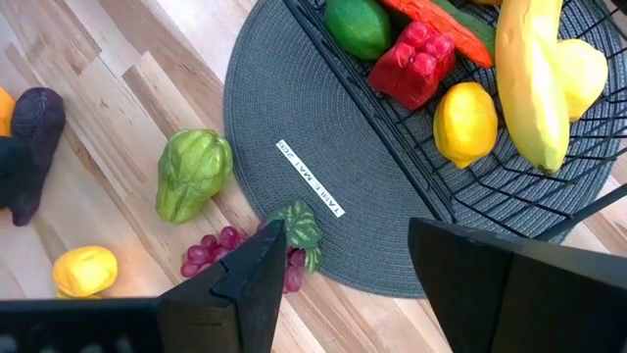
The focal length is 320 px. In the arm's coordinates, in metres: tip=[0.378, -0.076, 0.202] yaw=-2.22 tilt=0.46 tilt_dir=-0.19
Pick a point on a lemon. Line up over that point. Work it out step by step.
Lemon: pixel (466, 122)
Where the gripper would land: (375, 206)
Gap right in the image ≈ 0.075 m
Gap up in the image ≈ 0.070 m
Image right, in the arm's axes = (cos(yaw), sin(yaw)) = (cos(-2.22), sin(-2.22)) = (-0.605, -0.797)
Image up, in the arm's axes = (-sin(yaw), cos(yaw)) = (0.797, -0.605)
Move = gap right * image right + gap up * image up = 0.075 * (-0.605, -0.797) + 0.070 * (0.797, -0.605) = (0.010, -0.102) m
New position = tip + move = (0.378, -0.076) + (0.010, -0.102) = (0.388, -0.178) m
Distance to move = sqrt(0.010^2 + (-0.102)^2) = 0.102 m
Already lined up (within 0.02 m)? 0.102 >= 0.02, so no
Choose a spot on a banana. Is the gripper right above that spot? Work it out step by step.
Banana: pixel (527, 79)
Where the gripper would land: (375, 206)
Gap right in the image ≈ 0.112 m
Gap up in the image ≈ 0.095 m
Image right, in the arm's axes = (cos(yaw), sin(yaw)) = (cos(-2.22), sin(-2.22)) = (-0.605, -0.797)
Image up, in the arm's axes = (-sin(yaw), cos(yaw)) = (0.797, -0.605)
Move = gap right * image right + gap up * image up = 0.112 * (-0.605, -0.797) + 0.095 * (0.797, -0.605) = (0.008, -0.147) m
New position = tip + move = (0.378, -0.076) + (0.008, -0.147) = (0.386, -0.223) m
Distance to move = sqrt(0.008^2 + (-0.147)^2) = 0.147 m
Lined up (within 0.02 m)? 0.147 >= 0.02, so no
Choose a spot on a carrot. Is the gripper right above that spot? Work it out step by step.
Carrot: pixel (471, 45)
Where the gripper would land: (375, 206)
Gap right in the image ≈ 0.079 m
Gap up in the image ≈ 0.130 m
Image right, in the arm's axes = (cos(yaw), sin(yaw)) = (cos(-2.22), sin(-2.22)) = (-0.605, -0.797)
Image up, in the arm's axes = (-sin(yaw), cos(yaw)) = (0.797, -0.605)
Move = gap right * image right + gap up * image up = 0.079 * (-0.605, -0.797) + 0.130 * (0.797, -0.605) = (0.056, -0.142) m
New position = tip + move = (0.378, -0.076) + (0.056, -0.142) = (0.434, -0.218) m
Distance to move = sqrt(0.056^2 + (-0.142)^2) = 0.153 m
Lined up (within 0.02 m)? 0.153 >= 0.02, so no
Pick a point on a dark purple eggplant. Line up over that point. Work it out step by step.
Dark purple eggplant: pixel (37, 122)
Where the gripper would land: (375, 206)
Gap right in the image ≈ -0.358 m
Gap up in the image ≈ 0.089 m
Image right, in the arm's axes = (cos(yaw), sin(yaw)) = (cos(-2.22), sin(-2.22)) = (-0.605, -0.797)
Image up, in the arm's axes = (-sin(yaw), cos(yaw)) = (0.797, -0.605)
Move = gap right * image right + gap up * image up = -0.358 * (-0.605, -0.797) + 0.089 * (0.797, -0.605) = (0.288, 0.231) m
New position = tip + move = (0.378, -0.076) + (0.288, 0.231) = (0.666, 0.155) m
Distance to move = sqrt(0.288^2 + 0.231^2) = 0.369 m
Already lined up (within 0.02 m)? 0.369 >= 0.02, so no
